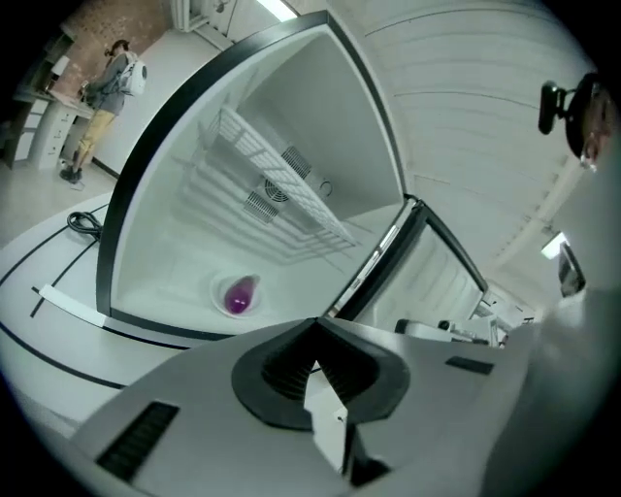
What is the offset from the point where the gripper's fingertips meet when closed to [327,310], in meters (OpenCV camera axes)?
(0.024, 0.098, 0.229)

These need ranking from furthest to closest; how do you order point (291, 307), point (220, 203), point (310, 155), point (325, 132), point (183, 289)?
point (291, 307) > point (310, 155) > point (220, 203) > point (325, 132) > point (183, 289)

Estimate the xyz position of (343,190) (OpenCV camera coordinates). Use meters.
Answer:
(0.091, -0.173, 0.426)

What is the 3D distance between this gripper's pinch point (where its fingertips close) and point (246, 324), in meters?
0.20

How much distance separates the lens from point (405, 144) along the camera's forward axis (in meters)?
1.59

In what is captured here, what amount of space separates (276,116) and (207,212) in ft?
0.85

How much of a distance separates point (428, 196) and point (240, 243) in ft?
9.96

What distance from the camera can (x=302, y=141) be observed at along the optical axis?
30.7 centimetres

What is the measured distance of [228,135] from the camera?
17.9 cm

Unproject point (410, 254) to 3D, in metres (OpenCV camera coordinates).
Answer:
(0.223, 0.017, 0.303)

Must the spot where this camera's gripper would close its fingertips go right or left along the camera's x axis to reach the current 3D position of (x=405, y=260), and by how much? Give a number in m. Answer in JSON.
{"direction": "right", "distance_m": 0.199}

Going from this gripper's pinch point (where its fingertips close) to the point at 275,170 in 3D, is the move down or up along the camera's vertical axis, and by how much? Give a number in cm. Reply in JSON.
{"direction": "up", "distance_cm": 17.9}

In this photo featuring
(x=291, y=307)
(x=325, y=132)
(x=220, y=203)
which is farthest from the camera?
(x=291, y=307)

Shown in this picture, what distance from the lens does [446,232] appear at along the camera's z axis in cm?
30.3

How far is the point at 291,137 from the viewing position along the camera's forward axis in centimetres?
30.1

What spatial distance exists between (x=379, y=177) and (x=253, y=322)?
403 millimetres

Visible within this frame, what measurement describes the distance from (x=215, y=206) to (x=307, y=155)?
257 mm

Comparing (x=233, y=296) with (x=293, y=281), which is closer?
(x=233, y=296)

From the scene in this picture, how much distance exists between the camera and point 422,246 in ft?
1.00

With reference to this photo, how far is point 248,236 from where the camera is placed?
36.8cm

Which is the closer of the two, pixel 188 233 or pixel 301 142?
pixel 188 233

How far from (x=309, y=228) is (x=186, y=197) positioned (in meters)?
0.34

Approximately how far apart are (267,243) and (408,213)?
38.0cm

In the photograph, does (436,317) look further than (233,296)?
Yes

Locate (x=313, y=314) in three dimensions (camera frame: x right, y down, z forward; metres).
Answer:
(-0.001, 0.169, 0.355)

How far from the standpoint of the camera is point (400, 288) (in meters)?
0.31

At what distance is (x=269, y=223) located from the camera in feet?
1.26
